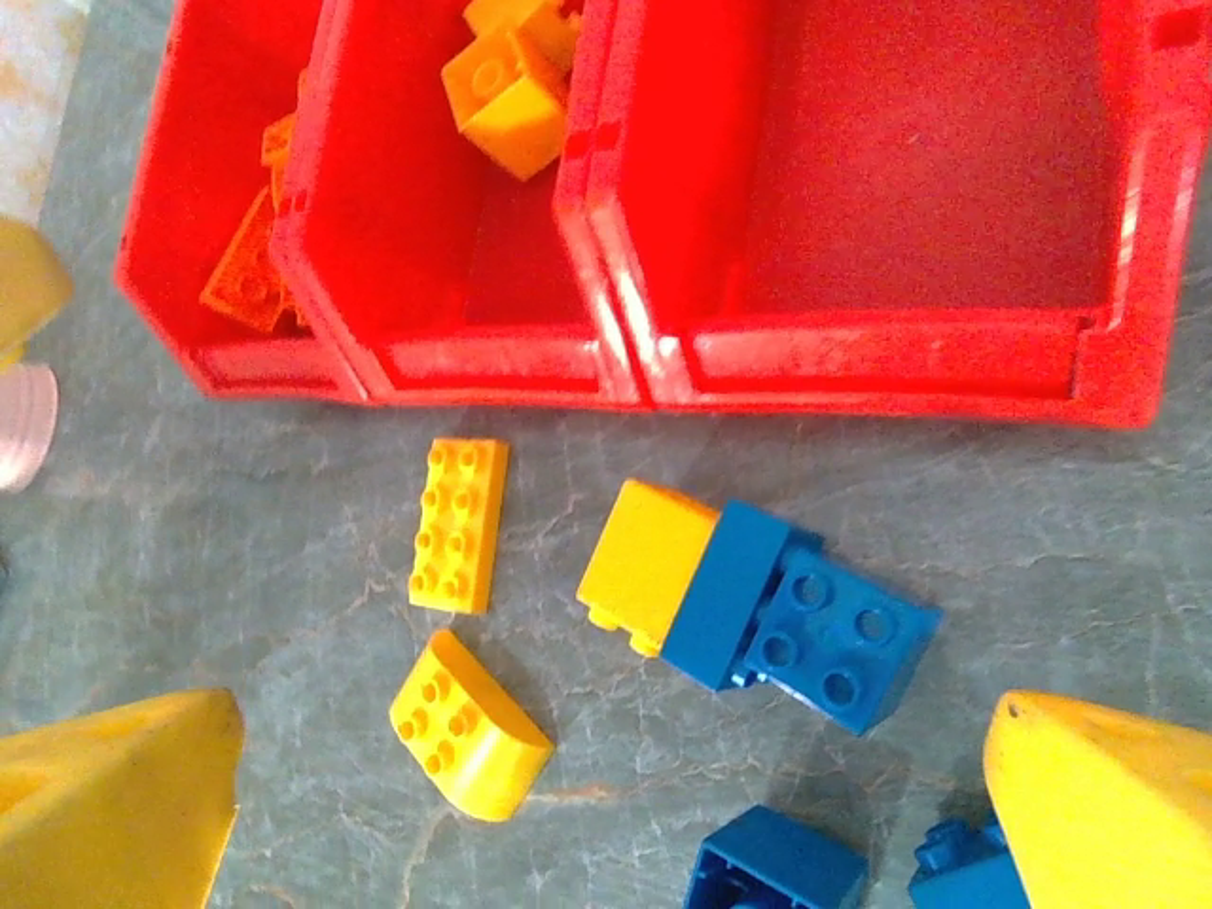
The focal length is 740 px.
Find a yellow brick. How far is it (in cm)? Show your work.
Position in the image: (646, 559)
Edge pixels: (614, 629), (675, 492)
Size in pixels = sqrt((675 - 614)^2 + (629 - 492)^2) = 150 px
Real size: about 4.3 cm
Depth = focal length * real size / size in pixels = 740 * 4.3 / 150 = 21.2 cm
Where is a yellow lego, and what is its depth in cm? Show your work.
Position in the image: (457, 720)
Edge pixels: (411, 674), (523, 797)
Size in pixels = sqrt((523 - 411)^2 + (797 - 674)^2) = 166 px
Real size: about 5.8 cm
Depth = focal length * real size / size in pixels = 740 * 5.8 / 166 = 25.9 cm
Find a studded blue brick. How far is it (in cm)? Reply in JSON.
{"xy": [760, 862], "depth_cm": 17.2}
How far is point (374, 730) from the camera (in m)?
0.293
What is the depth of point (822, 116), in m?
0.237
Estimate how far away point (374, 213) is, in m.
0.263
